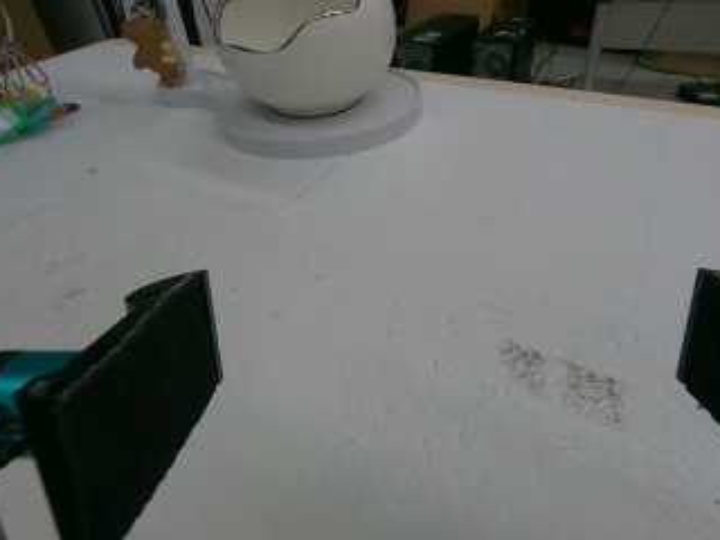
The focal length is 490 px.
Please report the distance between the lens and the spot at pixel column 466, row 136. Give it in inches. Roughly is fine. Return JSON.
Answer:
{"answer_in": 14}
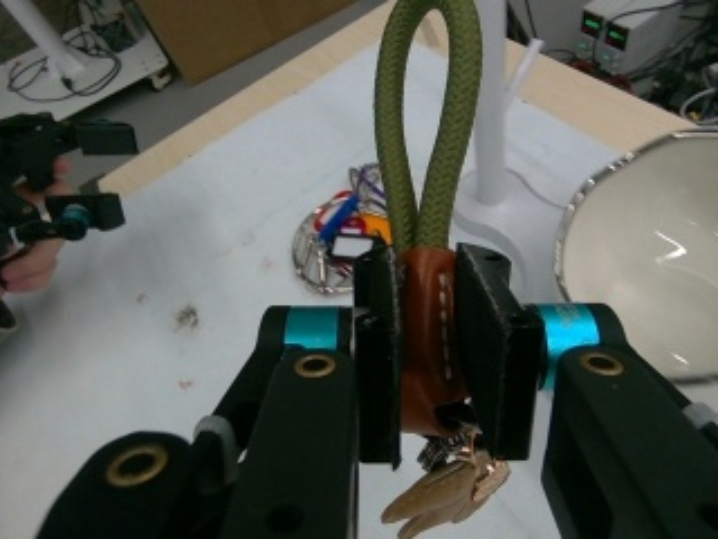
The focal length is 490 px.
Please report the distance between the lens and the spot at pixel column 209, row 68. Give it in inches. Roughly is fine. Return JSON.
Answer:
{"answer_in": 73}
